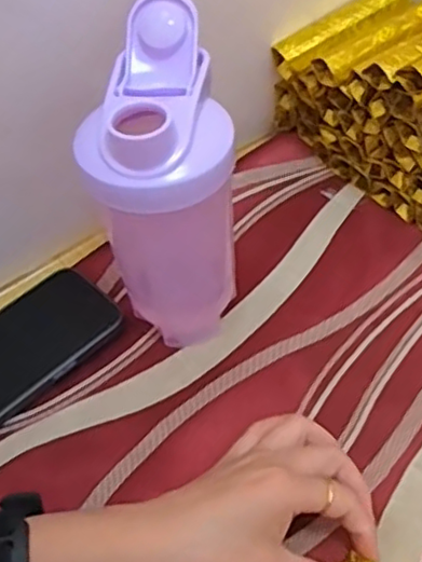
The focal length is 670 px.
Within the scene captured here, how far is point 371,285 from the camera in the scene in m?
0.477

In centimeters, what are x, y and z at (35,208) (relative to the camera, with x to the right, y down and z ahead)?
(-12.3, -5.1, 48.4)

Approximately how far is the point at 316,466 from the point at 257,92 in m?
0.321

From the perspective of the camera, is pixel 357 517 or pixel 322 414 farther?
pixel 322 414

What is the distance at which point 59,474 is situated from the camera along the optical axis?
40.0 centimetres

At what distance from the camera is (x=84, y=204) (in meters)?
0.506

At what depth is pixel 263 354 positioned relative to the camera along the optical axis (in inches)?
17.61

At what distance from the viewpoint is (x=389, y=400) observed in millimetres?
415

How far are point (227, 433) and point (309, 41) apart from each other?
309 millimetres

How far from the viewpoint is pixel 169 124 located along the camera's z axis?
334mm

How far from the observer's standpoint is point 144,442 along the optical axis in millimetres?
411

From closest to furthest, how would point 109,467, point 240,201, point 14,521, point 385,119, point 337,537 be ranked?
1. point 14,521
2. point 337,537
3. point 109,467
4. point 385,119
5. point 240,201

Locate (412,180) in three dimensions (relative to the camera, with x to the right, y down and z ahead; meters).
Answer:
(0.150, -0.075, 0.492)

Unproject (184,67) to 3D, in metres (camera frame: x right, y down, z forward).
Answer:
(-0.015, -0.121, 0.385)

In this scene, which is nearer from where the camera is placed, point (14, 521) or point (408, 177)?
point (14, 521)

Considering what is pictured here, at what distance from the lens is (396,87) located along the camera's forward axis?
1.492 feet

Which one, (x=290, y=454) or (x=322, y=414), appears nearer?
(x=290, y=454)

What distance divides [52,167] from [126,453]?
7.98 inches

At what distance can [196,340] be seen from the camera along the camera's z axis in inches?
18.12

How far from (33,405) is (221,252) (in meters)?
0.153

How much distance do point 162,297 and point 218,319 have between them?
0.168 ft

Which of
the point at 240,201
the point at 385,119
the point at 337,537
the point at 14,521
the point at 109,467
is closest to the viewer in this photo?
the point at 14,521

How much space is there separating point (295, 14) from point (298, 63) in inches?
1.48
